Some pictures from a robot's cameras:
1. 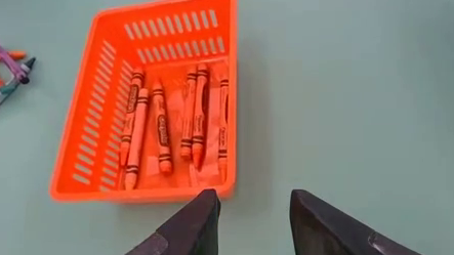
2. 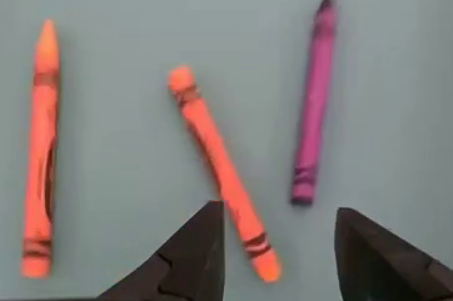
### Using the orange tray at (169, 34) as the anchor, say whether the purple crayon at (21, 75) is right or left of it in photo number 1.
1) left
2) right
1

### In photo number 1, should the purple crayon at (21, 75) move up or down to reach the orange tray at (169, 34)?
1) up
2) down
1

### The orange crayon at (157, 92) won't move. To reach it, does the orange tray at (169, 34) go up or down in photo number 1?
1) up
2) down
2

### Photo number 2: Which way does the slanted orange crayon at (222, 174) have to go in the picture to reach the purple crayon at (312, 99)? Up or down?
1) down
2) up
2

